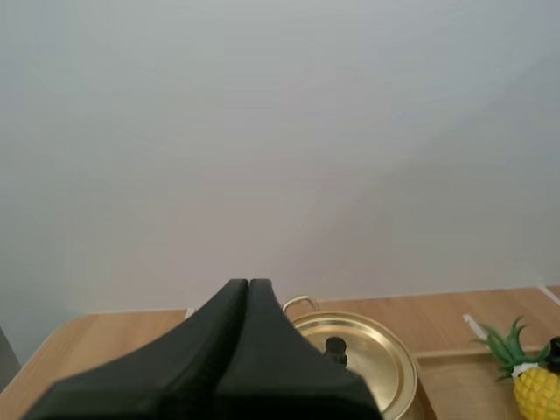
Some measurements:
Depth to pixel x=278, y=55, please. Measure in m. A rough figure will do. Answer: 0.43
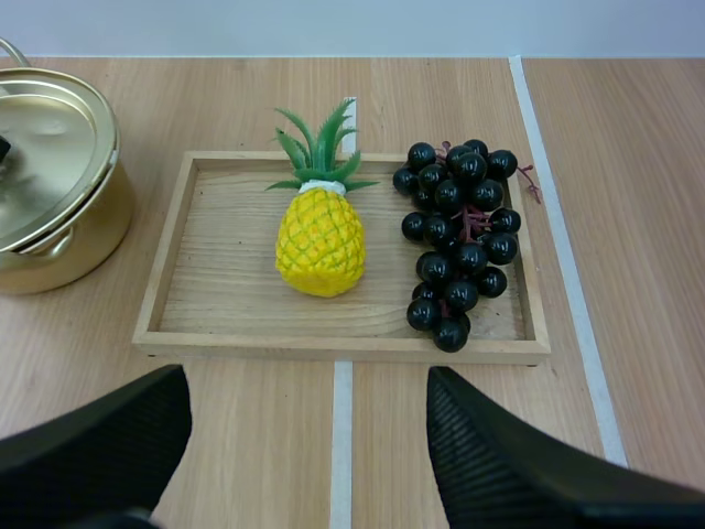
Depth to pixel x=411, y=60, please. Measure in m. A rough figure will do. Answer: 0.42
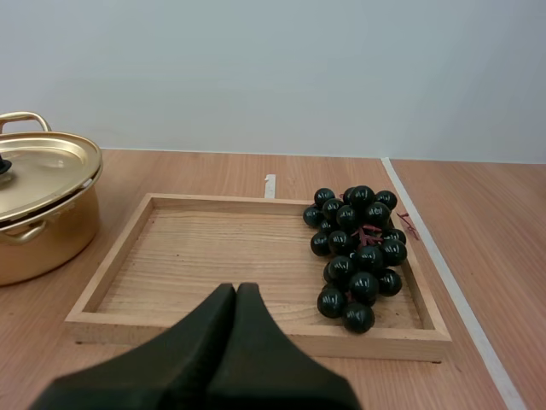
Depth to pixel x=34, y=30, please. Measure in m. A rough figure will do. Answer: 0.39
